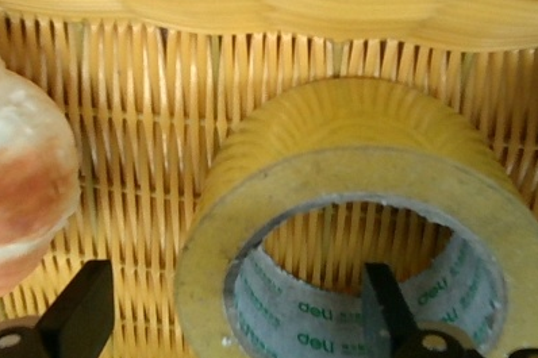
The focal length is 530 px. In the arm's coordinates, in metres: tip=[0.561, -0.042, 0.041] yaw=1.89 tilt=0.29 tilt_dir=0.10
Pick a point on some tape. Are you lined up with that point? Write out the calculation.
Tape: pixel (279, 339)
Going straight down, the gripper lands at: (236, 300)
Gap right in the picture ≈ 0.013 m
Gap up in the picture ≈ -0.024 m
Picture right, in the arm's axes = (cos(yaw), sin(yaw)) = (cos(1.89), sin(1.89)) = (-0.314, 0.949)
Picture up, in the arm's axes = (-sin(yaw), cos(yaw)) = (-0.949, -0.314)
Move = gap right · picture right + gap up · picture up = 0.013 · (-0.314, 0.949) + (-0.024) · (-0.949, -0.314) = (0.019, 0.020) m
New position = tip + move = (0.561, -0.042) + (0.019, 0.020) = (0.580, -0.022) m
Distance to move = √(0.019² + 0.020²) = 0.028 m
Lined up (within 0.02 m)? 0.028 ≥ 0.02, so no
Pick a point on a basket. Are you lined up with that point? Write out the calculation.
Basket: pixel (158, 29)
Going straight down, the gripper lands at: (236, 300)
Gap right in the picture ≈ -0.028 m
Gap up in the picture ≈ 0.078 m
Picture right, in the arm's axes = (cos(yaw), sin(yaw)) = (cos(1.89), sin(1.89)) = (-0.314, 0.949)
Picture up, in the arm's axes = (-sin(yaw), cos(yaw)) = (-0.949, -0.314)
Move = gap right · picture right + gap up · picture up = -0.028 · (-0.314, 0.949) + 0.078 · (-0.949, -0.314) = (-0.065, -0.051) m
New position = tip + move = (0.561, -0.042) + (-0.065, -0.051) = (0.496, -0.093) m
Distance to move = √((-0.065)² + (-0.051)²) = 0.083 m
Lined up (within 0.02 m)? 0.083 ≥ 0.02, so no
